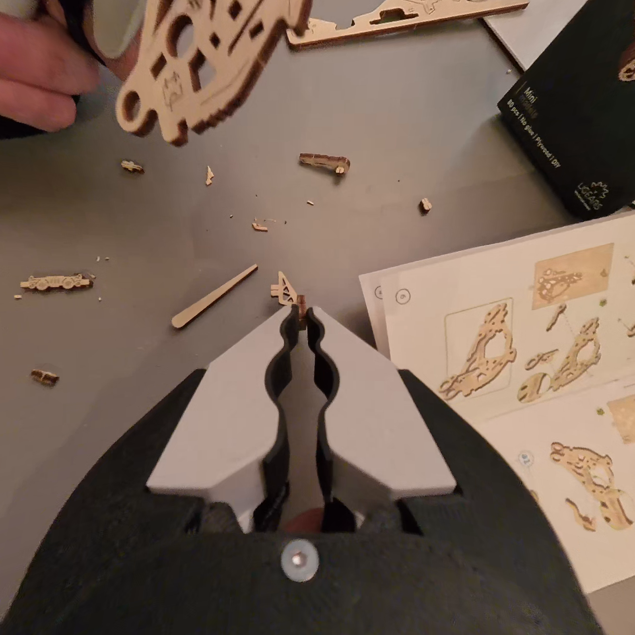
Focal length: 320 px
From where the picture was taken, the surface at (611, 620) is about 14.8 centimetres away.
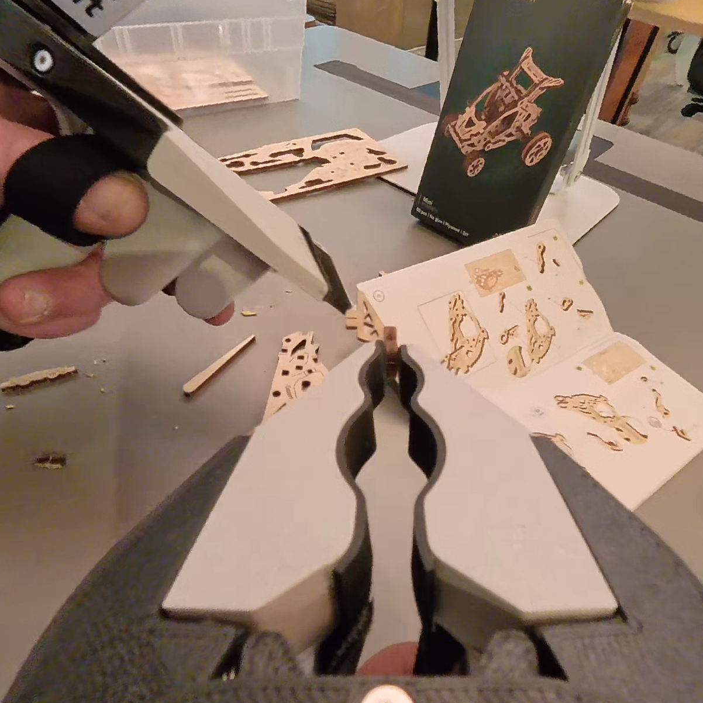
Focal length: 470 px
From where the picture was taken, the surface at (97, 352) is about 27.4 centimetres away.
